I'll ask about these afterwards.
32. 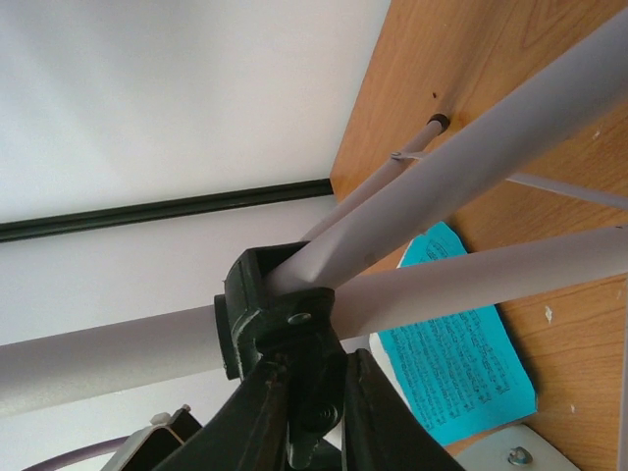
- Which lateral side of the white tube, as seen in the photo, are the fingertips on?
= left
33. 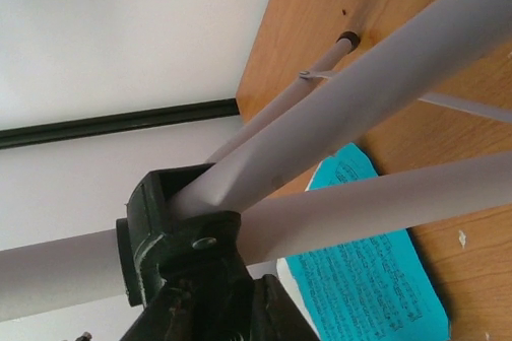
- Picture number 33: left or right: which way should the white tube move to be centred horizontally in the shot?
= left
